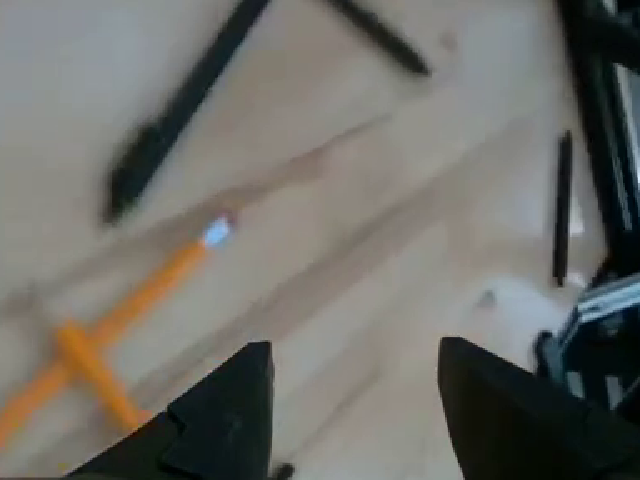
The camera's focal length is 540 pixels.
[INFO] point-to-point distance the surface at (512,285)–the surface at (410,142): 6.0 in
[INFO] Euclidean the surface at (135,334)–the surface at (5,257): 2.0 in
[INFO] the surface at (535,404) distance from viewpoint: 2.9 in
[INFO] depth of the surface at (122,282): 7.3 in
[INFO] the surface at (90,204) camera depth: 7.1 in
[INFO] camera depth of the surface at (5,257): 6.3 in
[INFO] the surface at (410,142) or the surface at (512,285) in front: The surface at (410,142)
